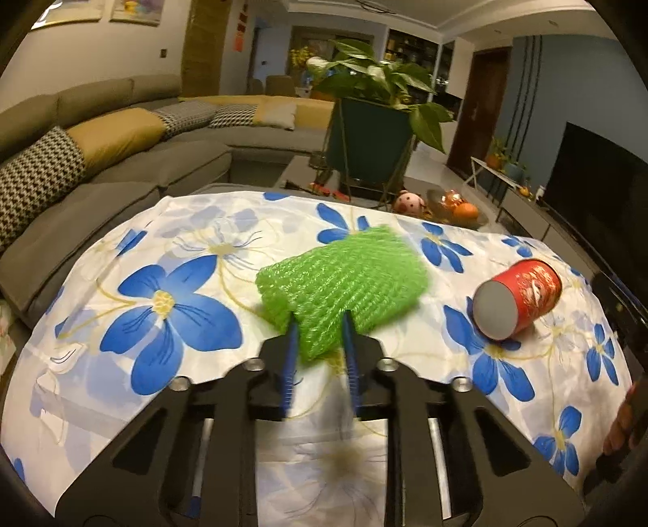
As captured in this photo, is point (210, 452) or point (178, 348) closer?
point (210, 452)

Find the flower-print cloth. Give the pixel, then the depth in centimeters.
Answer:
(170,307), 13.0 centimeters

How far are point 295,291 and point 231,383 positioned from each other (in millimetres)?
66

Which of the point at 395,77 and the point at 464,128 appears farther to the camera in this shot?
the point at 464,128

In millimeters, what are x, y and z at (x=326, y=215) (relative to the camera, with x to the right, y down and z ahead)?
(5, -49, 275)

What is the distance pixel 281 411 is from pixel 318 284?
0.078 metres

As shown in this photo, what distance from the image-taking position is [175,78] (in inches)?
54.59

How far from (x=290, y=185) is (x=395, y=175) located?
35.3cm

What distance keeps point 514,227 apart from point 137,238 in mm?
2692

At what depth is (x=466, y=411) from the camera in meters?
0.050

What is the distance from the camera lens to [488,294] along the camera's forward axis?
0.171m

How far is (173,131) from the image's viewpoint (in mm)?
1230

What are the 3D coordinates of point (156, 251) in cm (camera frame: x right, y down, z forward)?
(-13.5, -0.6, 16.9)

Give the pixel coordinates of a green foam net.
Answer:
(344, 279)

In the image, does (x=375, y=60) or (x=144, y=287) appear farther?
(x=375, y=60)

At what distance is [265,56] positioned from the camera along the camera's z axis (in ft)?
11.259

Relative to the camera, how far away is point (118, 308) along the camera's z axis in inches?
4.68

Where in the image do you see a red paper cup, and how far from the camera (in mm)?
[522,300], 143 mm

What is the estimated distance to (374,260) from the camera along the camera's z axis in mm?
166

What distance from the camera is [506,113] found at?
6.802 feet
